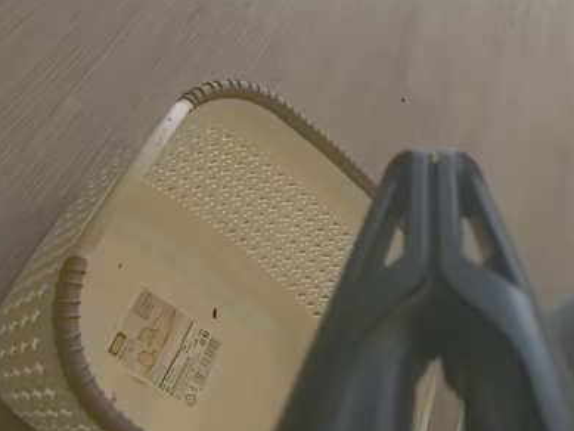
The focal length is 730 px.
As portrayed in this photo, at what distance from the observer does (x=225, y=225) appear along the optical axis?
60.7 cm

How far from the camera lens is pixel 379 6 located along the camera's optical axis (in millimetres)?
885

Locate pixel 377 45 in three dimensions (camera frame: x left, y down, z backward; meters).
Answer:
(-0.104, -0.206, -0.863)

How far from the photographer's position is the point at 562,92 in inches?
46.22

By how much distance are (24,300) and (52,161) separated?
0.479 ft

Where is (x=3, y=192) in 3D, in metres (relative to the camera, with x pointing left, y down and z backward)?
(0.188, -0.019, -0.542)

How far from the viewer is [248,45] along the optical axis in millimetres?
724

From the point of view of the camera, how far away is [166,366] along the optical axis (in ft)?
1.89

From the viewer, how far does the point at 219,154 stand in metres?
0.56

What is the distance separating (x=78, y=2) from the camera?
2.010 ft

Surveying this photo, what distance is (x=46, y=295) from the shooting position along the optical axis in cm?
40.8

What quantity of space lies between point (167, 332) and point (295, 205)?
12.9 centimetres

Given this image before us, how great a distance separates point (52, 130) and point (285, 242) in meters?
0.19

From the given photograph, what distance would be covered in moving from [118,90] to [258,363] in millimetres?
248

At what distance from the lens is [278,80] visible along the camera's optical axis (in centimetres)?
73.4

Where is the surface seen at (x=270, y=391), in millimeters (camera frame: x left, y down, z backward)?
(10, 139, -628)
